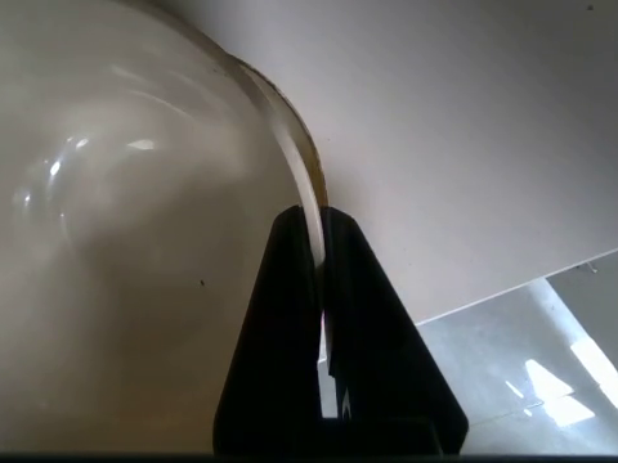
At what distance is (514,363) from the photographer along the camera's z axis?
1.892ft

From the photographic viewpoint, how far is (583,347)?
1.845 feet

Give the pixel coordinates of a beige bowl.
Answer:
(67,193)

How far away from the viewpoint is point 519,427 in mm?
573

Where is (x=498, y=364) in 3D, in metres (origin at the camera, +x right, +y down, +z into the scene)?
(0.254, 0.179, 0.580)

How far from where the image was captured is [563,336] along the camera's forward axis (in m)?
0.57

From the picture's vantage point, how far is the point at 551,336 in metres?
0.57

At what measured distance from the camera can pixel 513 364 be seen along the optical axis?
577 millimetres

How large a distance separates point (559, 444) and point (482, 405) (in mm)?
101

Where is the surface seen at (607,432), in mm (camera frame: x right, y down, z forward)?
(376, 255, 554)

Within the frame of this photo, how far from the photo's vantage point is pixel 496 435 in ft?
1.90

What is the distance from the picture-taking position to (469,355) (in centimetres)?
58.7
